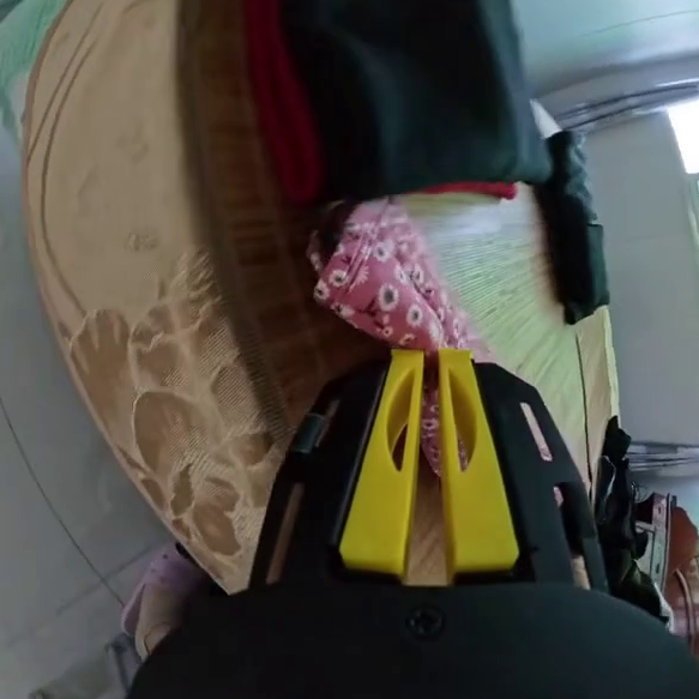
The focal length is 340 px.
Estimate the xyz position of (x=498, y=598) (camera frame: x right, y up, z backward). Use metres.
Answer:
(0.023, -0.042, -0.043)

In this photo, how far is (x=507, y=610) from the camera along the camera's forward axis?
41 mm

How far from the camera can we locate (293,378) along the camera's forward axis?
0.132 m

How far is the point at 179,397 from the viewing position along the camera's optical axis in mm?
104

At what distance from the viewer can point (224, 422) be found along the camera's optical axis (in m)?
0.113

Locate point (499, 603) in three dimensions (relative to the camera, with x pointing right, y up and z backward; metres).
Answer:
(0.023, -0.043, -0.043)

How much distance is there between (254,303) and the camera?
124 mm

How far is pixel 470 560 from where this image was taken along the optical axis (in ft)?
0.184

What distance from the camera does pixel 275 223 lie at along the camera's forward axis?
0.130 metres

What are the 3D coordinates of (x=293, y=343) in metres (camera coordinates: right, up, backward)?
(-0.022, 0.002, -0.132)

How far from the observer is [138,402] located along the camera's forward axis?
0.314 feet

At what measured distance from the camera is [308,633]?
4.4cm
